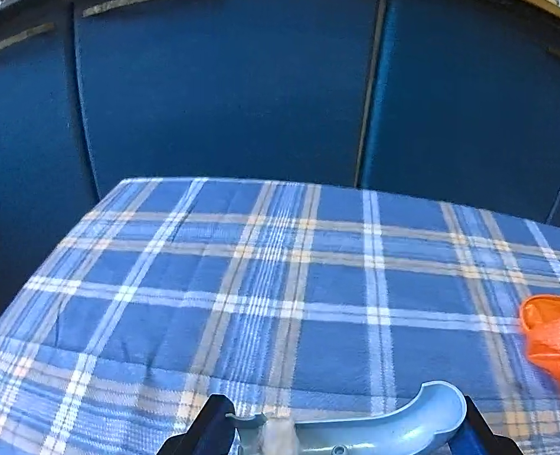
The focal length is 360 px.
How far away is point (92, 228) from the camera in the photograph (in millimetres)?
276

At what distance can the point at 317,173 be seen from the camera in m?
0.517

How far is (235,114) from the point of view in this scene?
1.478 feet

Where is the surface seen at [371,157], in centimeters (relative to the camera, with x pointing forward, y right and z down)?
(51.2, 12.8, -10.4)

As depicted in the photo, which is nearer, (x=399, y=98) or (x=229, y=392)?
(x=229, y=392)

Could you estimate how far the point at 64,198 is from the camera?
0.450 meters

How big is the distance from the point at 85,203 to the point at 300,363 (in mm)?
427

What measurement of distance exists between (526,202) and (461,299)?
56.3 centimetres

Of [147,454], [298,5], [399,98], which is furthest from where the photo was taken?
[399,98]

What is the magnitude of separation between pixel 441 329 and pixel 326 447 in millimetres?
108

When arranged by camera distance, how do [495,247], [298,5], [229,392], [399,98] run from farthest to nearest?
1. [399,98]
2. [298,5]
3. [495,247]
4. [229,392]

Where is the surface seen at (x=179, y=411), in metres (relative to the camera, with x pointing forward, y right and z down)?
(0.142, -0.047, 0.078)

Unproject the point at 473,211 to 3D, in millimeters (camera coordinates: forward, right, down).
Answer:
(286, 166, -20)

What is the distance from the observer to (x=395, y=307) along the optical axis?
19.2cm

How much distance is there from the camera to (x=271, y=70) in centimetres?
42.6

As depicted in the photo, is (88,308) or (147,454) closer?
(147,454)

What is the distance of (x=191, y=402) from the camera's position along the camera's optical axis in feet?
0.480

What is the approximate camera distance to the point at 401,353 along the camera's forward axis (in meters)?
0.165

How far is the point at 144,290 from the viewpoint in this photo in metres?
0.210

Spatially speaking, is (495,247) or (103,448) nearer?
(103,448)

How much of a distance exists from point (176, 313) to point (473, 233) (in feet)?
0.728

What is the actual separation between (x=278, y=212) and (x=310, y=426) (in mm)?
190
